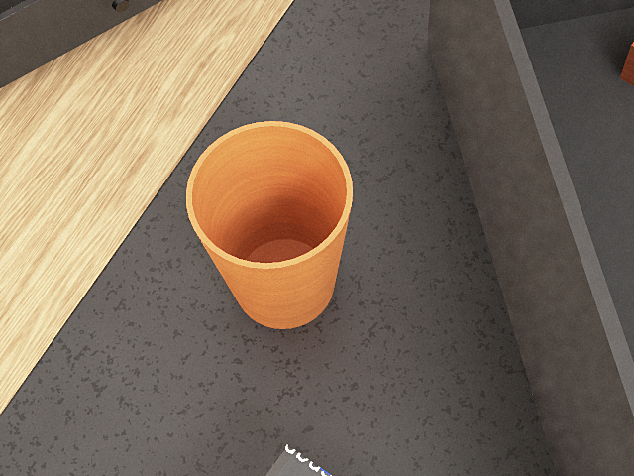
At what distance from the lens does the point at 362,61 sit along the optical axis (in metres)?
0.74

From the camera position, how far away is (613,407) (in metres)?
0.48

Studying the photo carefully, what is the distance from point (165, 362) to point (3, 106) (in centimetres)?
129.2

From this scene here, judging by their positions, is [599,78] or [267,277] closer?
[267,277]

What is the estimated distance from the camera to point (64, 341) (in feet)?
2.18

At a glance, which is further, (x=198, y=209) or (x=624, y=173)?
(x=624, y=173)

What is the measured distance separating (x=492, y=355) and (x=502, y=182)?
103 mm

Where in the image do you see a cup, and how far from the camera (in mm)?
[272, 218], 664 mm

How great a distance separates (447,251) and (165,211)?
6.69 inches

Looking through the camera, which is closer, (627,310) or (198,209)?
(198,209)

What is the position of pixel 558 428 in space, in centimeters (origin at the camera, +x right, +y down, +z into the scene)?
(12.3, 9.7, 59.4)

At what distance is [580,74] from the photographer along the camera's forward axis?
2.382ft

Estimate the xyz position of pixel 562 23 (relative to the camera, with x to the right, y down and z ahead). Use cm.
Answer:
(15.7, -13.7, 74.4)

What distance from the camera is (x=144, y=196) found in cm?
176.6

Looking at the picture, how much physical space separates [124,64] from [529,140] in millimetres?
1419

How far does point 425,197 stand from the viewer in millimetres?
696

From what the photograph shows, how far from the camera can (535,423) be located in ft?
2.08

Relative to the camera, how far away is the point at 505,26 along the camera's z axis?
1.779 feet
